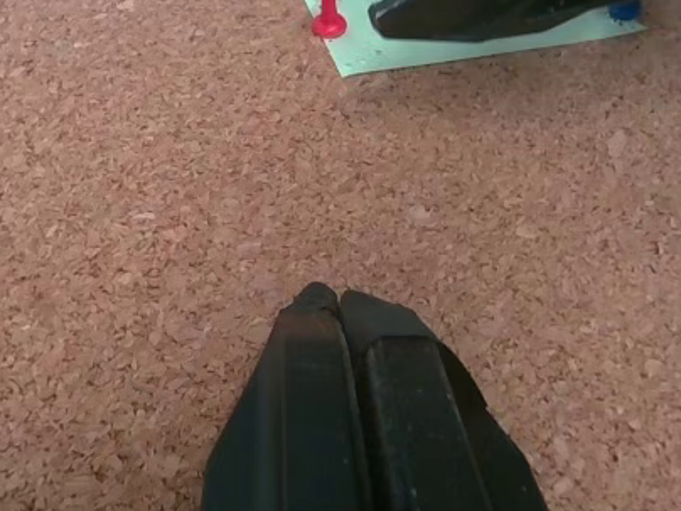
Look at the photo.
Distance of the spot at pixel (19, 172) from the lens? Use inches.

4.6 inches

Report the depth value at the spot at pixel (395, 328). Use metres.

0.083 metres

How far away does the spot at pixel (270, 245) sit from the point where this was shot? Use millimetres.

114 millimetres

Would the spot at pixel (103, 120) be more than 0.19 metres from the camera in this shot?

No

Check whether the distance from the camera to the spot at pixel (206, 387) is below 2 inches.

No

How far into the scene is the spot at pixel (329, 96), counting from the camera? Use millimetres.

137 millimetres

